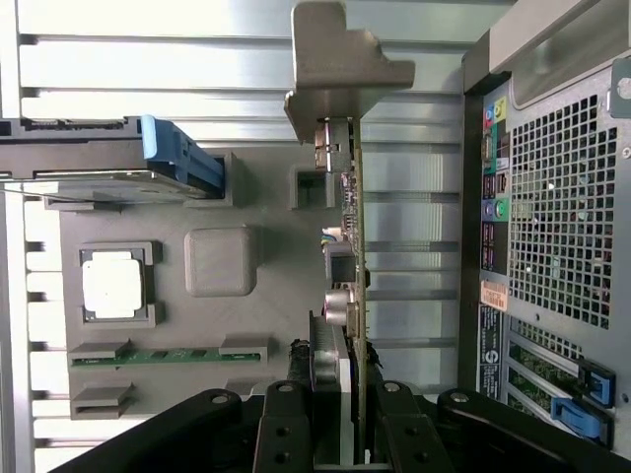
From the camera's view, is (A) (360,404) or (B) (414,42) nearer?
(A) (360,404)

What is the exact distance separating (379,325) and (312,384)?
211 millimetres

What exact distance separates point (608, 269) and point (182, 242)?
268 millimetres

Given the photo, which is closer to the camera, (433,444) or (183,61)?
(433,444)

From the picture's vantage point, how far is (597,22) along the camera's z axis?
179 mm

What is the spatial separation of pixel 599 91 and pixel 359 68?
15.5 cm

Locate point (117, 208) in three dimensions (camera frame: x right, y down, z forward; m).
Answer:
(-0.149, -0.025, 0.293)

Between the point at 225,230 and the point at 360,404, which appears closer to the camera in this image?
the point at 360,404

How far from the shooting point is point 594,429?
17.9 cm

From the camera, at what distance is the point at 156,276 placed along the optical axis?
301 millimetres

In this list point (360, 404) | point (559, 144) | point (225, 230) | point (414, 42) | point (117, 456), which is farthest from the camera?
point (414, 42)

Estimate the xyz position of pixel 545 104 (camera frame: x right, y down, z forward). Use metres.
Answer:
(0.133, -0.078, 0.221)

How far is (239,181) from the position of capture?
28.3cm

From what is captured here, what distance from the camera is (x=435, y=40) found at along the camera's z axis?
30.6 centimetres

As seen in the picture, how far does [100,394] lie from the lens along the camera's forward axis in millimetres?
288

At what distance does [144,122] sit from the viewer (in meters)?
0.141

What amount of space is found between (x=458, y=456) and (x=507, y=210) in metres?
0.204

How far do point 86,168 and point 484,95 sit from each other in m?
0.271

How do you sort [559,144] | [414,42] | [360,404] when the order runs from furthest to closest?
[414,42] → [559,144] → [360,404]

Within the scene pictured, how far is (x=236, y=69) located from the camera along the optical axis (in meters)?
0.303

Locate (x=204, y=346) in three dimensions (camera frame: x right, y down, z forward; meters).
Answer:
(-0.087, 0.083, 0.305)

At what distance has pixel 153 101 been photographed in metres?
0.303
